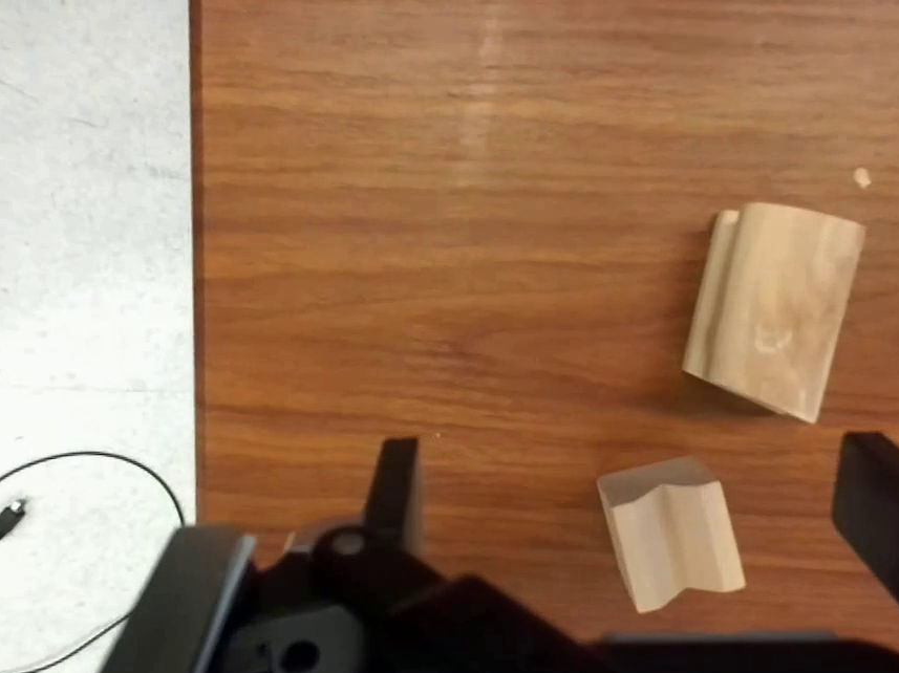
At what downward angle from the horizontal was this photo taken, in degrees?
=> 84 deg
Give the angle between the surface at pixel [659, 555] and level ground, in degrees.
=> 21 deg
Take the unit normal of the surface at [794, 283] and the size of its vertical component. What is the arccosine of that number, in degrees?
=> 6 deg
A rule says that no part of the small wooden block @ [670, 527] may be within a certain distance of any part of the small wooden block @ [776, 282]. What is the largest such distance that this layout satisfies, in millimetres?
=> 22mm
